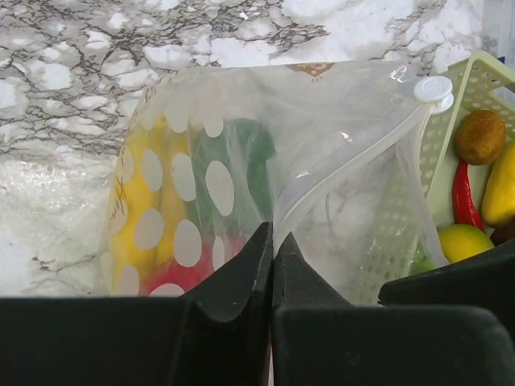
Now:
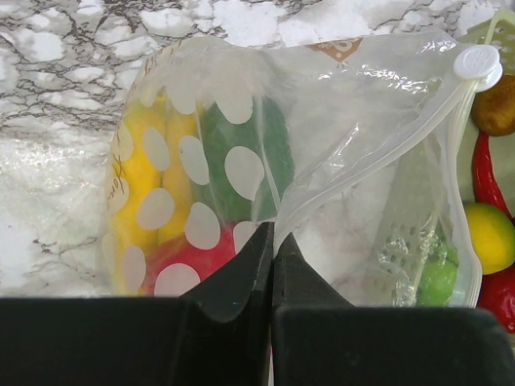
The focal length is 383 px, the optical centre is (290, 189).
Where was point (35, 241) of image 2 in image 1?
[34, 258]
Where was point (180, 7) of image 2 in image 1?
[181, 43]
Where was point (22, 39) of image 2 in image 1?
[34, 69]
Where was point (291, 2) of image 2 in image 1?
[281, 41]
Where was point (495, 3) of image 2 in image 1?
[466, 45]
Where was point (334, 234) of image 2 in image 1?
[320, 255]
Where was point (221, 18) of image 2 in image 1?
[218, 53]
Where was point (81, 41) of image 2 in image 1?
[88, 72]
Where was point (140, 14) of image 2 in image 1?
[144, 49]
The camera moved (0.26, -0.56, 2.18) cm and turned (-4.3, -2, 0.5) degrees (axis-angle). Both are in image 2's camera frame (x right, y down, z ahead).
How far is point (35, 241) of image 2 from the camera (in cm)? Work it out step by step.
In image 1: (34, 258)
Lens distortion: small
Corrected for the turn = (34, 258) rotated by (4.3, 2, -0.5) degrees = (56, 230)
Disparity in x = 56 - 35 = 21 px
Pixels from centre = 56 - 290 = -234 px
Depth = (focal length * move right - pixels from centre * move ahead) / disparity = (383 * 0.26 - (-234) * 2.18) / 21 = (99.58 - (-510.12)) / 21 = 609.7 / 21 = 29.0 cm
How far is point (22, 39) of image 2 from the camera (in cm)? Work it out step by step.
In image 1: (34, 69)
Lens distortion: small
Corrected for the turn = (34, 69) rotated by (4.3, 2, -0.5) degrees = (45, 42)
Disparity in x = 45 - 22 = 23 px
Pixels from centre = 45 - 290 = -245 px
Depth = (focal length * move right - pixels from centre * move ahead) / disparity = (383 * 0.26 - (-245) * 2.18) / 23 = (99.58 - (-534.1)) / 23 = 633.68 / 23 = 27.6 cm
